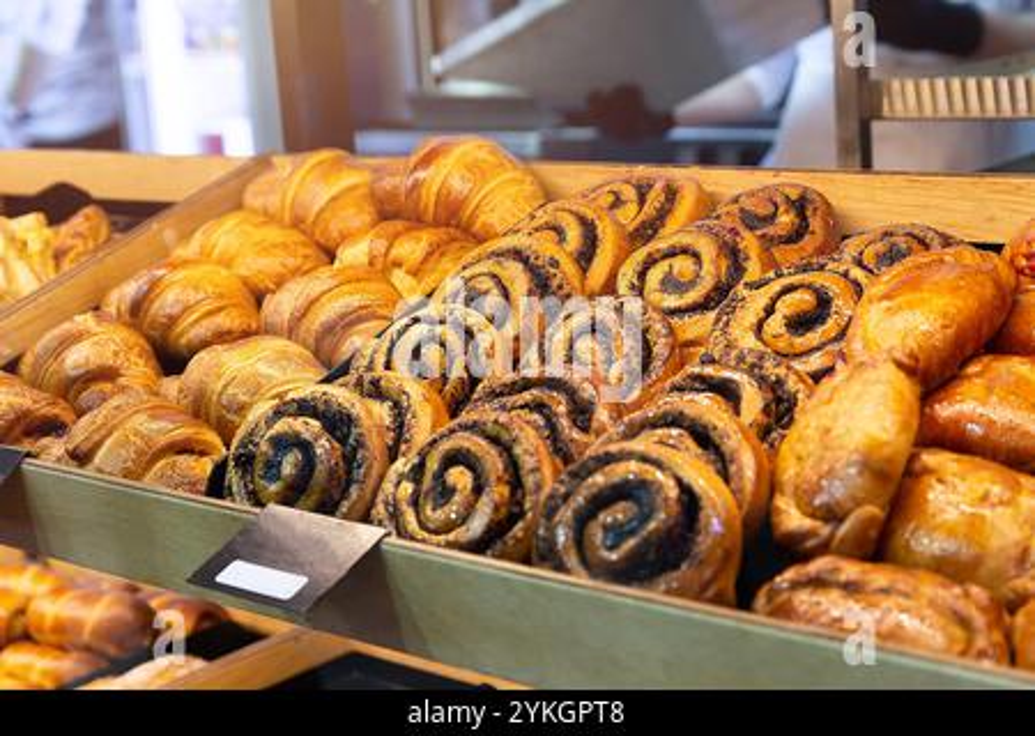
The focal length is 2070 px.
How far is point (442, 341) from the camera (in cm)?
122.6
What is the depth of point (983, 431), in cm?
104.6
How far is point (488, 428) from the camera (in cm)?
107.8
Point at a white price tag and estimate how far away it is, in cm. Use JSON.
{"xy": [261, 580], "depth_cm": 106.0}
